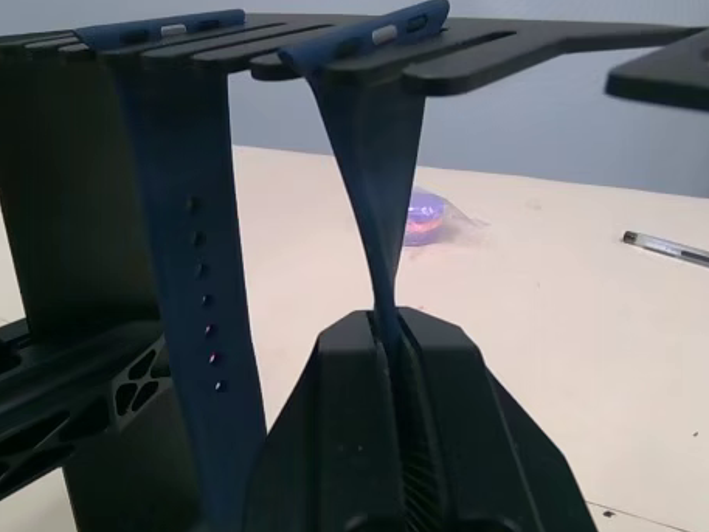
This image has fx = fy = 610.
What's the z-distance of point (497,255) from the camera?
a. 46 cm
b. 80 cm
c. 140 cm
a

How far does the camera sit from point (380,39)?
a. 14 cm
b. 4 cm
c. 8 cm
c

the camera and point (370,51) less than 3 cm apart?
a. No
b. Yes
a

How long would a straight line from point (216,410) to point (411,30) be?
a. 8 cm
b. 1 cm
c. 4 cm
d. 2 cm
a

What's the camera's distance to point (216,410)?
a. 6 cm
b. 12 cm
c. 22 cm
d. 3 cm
b

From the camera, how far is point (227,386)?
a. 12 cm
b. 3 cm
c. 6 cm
a

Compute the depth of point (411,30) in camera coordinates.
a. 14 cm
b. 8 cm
b

